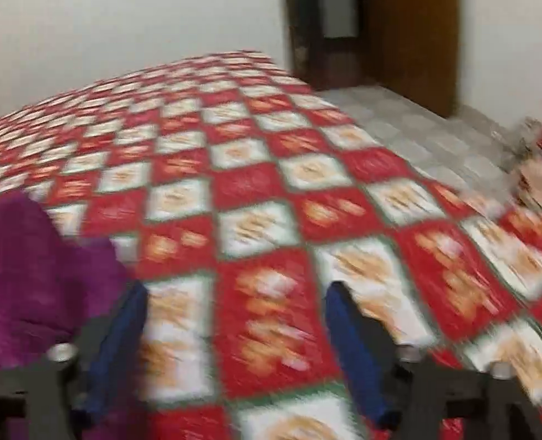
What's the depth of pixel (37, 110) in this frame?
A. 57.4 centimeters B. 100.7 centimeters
B.
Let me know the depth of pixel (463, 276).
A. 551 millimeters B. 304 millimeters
B.
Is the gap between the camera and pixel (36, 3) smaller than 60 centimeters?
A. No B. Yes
A.
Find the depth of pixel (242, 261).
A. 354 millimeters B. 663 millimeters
A.
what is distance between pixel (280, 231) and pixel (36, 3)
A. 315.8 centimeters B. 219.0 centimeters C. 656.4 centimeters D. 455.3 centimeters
B.
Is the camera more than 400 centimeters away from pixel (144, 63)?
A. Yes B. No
B.
